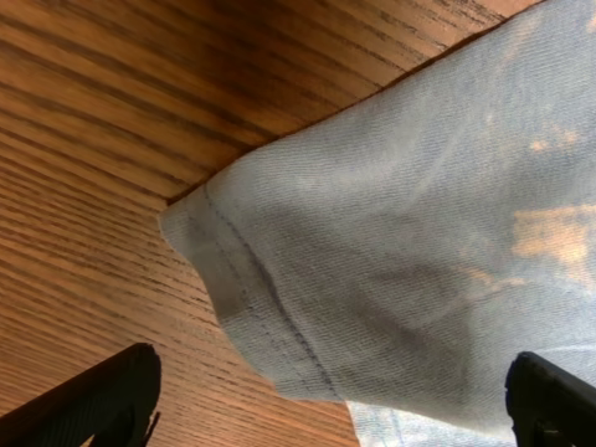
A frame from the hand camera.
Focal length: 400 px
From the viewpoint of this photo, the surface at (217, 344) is 13 cm away.
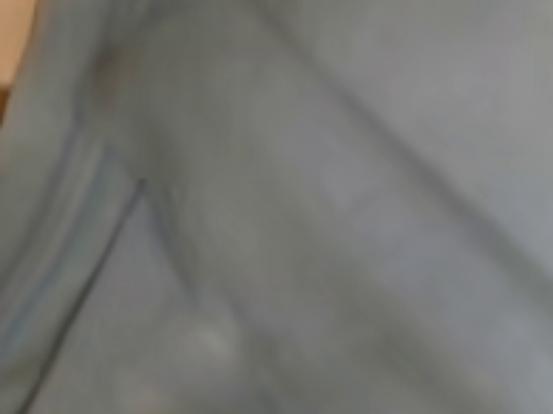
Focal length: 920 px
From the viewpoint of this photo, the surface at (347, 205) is 19 cm away.
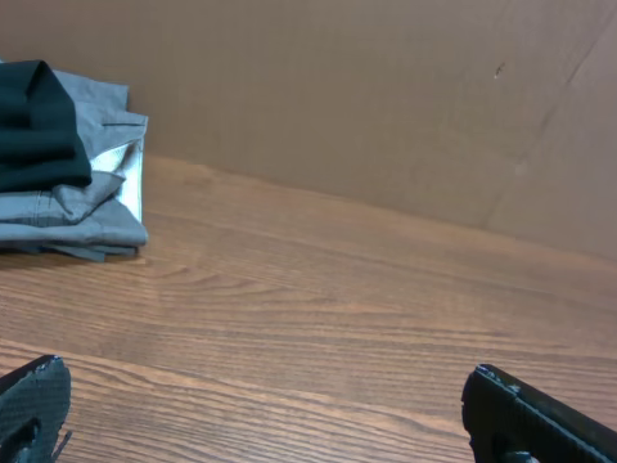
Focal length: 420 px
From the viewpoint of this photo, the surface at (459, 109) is 58 cm away.
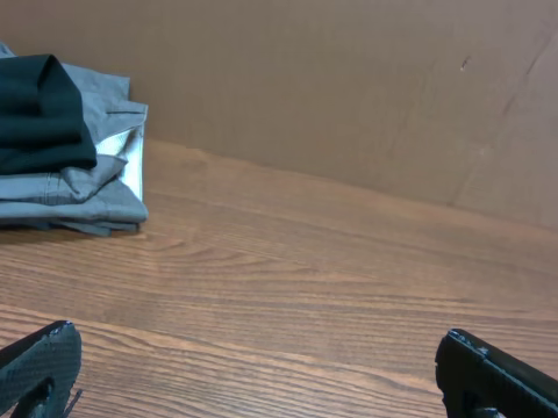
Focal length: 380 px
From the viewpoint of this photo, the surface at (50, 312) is 27 cm away.
